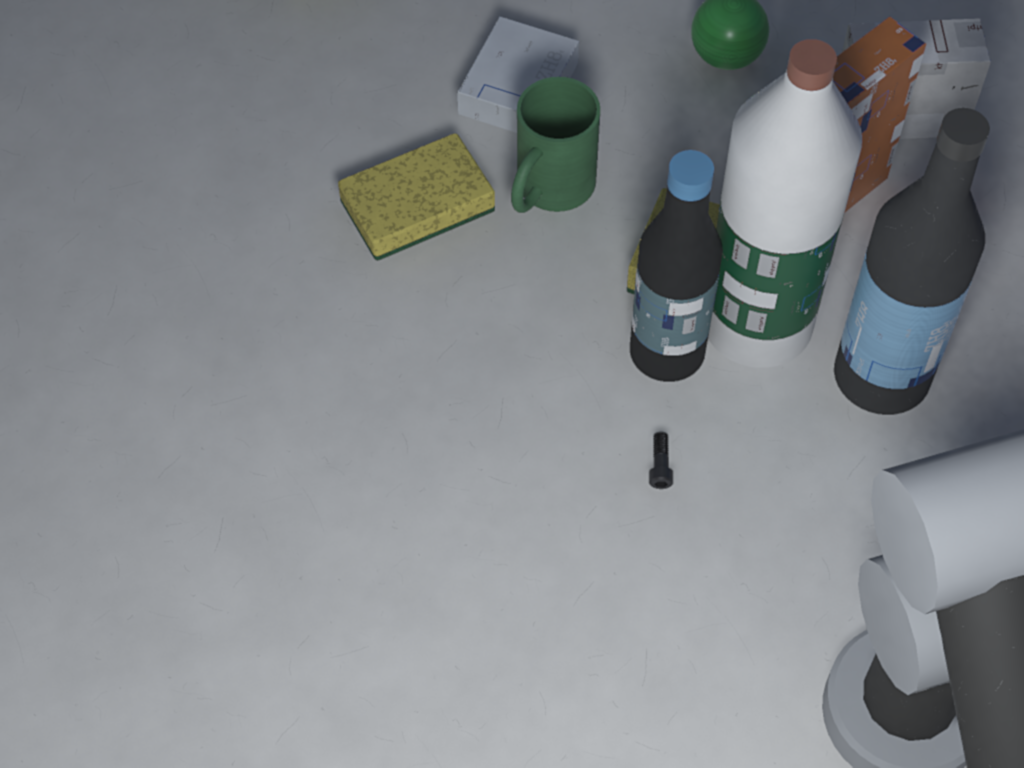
How far from the camera would you say the mug @ 556,161 is? Tell me briefly.
The depth of the mug @ 556,161 is 140 cm.

the depth at the bottle @ 677,276? Tell me briefly.
From where the picture was taken, the bottle @ 677,276 is about 125 cm away.

How far off is the box @ 513,70 from whoever took this picture? Tell me briefly.
Along the camera's viewing axis, the box @ 513,70 is 149 cm out.

How far does the camera sit from the bolt @ 661,463? Tell me briefly.
Relative to the camera, the bolt @ 661,463 sits at a depth of 132 cm.

The surface at 860,254: less than 200 cm from camera?
yes

